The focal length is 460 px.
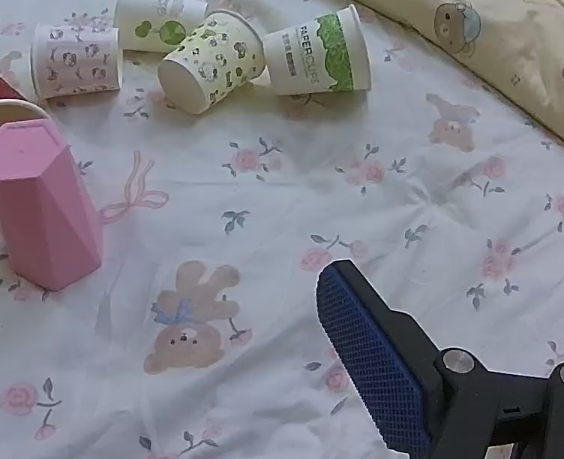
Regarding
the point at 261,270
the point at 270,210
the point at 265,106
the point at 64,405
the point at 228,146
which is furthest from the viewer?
the point at 265,106

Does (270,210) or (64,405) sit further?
(270,210)

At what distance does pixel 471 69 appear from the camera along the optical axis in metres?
0.41

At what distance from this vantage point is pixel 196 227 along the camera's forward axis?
0.31 metres

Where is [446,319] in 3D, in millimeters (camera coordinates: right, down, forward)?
(107, 59, 278)

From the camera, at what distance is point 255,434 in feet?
0.76

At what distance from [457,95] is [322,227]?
192mm

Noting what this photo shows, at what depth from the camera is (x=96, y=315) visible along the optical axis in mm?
262

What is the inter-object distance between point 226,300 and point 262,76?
214mm

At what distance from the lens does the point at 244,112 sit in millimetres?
375

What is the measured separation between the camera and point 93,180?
31.9 centimetres

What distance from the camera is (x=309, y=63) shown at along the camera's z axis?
13.62 inches

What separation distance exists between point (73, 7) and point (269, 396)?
0.46 metres

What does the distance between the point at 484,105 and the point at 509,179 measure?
85 mm

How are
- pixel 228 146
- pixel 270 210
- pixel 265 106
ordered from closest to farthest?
pixel 270 210 < pixel 228 146 < pixel 265 106

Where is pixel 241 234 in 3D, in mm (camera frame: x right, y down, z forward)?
(-27, 3, 308)

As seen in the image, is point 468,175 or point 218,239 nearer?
point 218,239

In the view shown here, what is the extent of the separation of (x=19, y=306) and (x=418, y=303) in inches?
9.85

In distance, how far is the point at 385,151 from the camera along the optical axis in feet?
1.17

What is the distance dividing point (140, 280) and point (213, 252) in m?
0.05

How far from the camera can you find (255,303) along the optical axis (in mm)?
279

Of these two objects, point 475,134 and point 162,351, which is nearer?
point 162,351

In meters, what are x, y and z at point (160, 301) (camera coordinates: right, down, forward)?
(-0.071, 0.045, 0.272)
